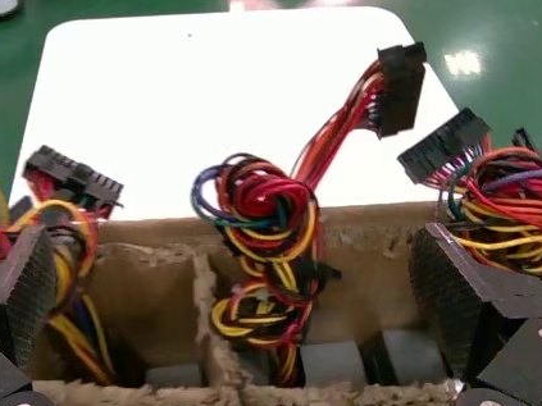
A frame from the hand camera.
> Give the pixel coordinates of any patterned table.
This photo doesn't show any patterned table.
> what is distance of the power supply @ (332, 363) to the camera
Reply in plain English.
The depth is 0.322 m.
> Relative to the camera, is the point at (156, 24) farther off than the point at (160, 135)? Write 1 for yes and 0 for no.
1
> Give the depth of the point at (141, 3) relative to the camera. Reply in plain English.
It's 2.468 m away.
